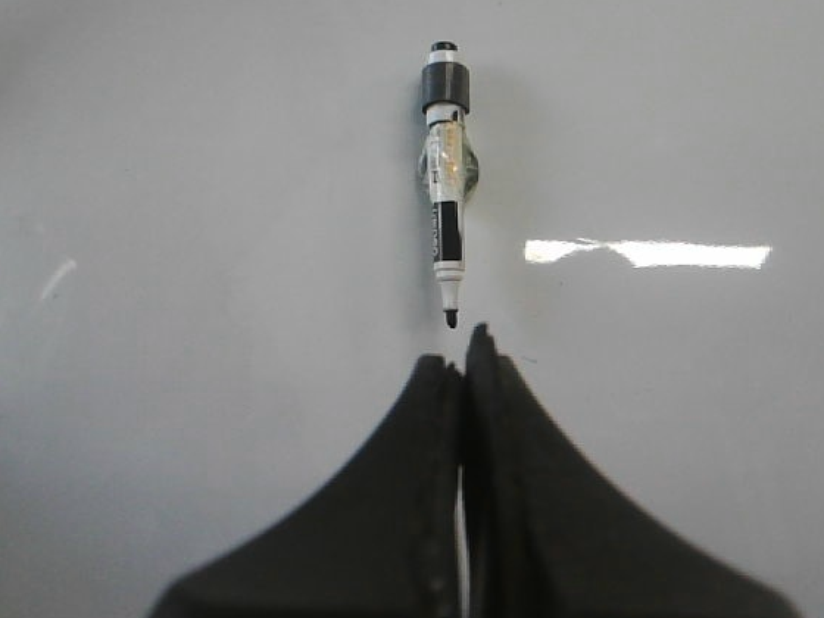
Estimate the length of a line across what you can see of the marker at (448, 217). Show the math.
Physical size ≈ 13.6 cm
Opposite edges: (448, 43), (448, 325)
Size in the image = 325 - 43 = 282 px
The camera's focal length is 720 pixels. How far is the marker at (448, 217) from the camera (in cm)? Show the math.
Distance = focal length × physical size / size in the image = 720 × 13.6 / 282 = 34.7 cm
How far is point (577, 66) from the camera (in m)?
0.370
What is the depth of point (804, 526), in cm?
34.4
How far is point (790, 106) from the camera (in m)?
0.365
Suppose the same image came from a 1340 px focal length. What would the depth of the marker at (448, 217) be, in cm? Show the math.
Distance = focal length × physical size / size in the image = 1340 × 13.6 / 282 = 64.6 cm
